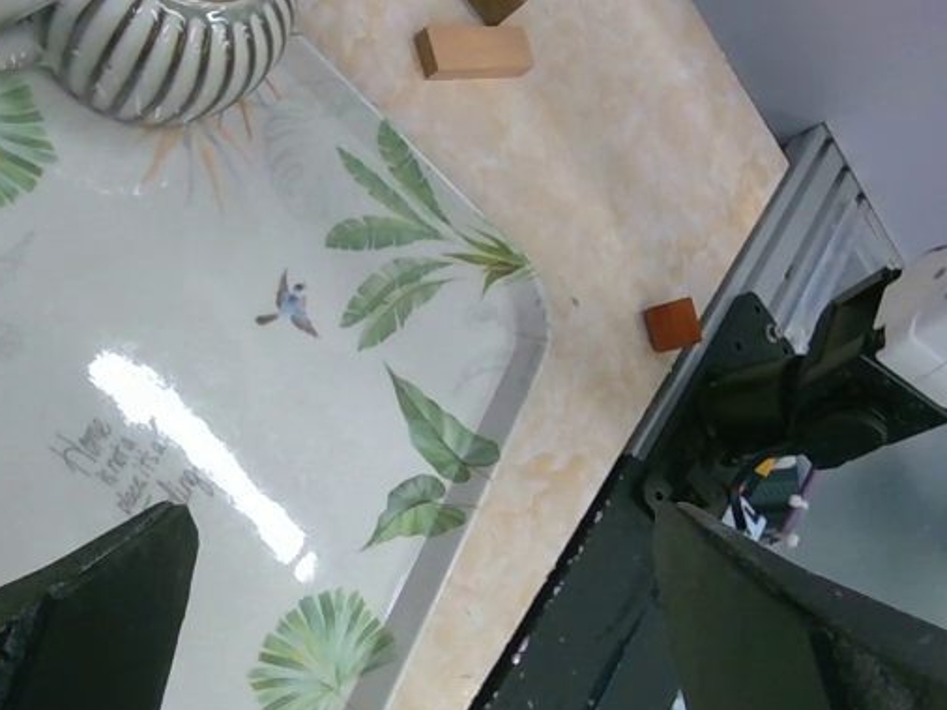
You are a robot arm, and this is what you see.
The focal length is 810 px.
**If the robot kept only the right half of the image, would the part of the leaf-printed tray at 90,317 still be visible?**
No.

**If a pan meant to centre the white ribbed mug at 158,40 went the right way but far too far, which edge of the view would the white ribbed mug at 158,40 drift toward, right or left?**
Right.

